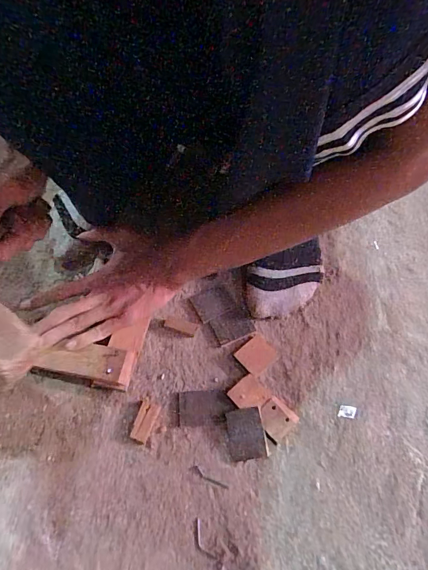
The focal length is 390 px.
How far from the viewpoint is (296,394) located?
1.396ft

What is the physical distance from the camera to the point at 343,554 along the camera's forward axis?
0.352 meters

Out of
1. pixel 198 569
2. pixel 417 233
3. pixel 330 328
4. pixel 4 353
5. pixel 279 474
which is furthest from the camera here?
pixel 417 233

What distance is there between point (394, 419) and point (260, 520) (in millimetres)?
173

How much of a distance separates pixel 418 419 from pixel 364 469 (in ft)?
0.282

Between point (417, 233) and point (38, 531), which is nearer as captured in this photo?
point (38, 531)

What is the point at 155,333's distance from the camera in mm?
460

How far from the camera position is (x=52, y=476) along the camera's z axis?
37.9 cm

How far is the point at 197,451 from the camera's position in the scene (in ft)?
1.301

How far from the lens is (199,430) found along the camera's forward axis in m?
0.405

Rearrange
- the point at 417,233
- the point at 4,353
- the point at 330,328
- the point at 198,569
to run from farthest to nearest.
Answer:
1. the point at 417,233
2. the point at 330,328
3. the point at 198,569
4. the point at 4,353

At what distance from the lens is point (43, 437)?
39.6cm

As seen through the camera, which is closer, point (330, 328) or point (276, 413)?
point (276, 413)

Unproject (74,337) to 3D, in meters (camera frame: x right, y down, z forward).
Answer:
(-0.149, 0.055, 0.416)

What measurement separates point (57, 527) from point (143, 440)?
9.9 cm

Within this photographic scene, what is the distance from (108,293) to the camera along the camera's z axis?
44.1 centimetres

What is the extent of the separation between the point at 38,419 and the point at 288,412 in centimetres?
25.8

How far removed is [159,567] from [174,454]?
0.291 feet

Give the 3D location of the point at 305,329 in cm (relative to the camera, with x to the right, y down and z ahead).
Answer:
(11.0, 5.3, 46.6)

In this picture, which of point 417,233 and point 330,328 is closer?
point 330,328

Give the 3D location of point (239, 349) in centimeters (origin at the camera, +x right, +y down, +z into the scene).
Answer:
(3.0, 7.4, 44.9)

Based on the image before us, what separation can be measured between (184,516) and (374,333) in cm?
28.5

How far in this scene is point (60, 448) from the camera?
0.392 metres
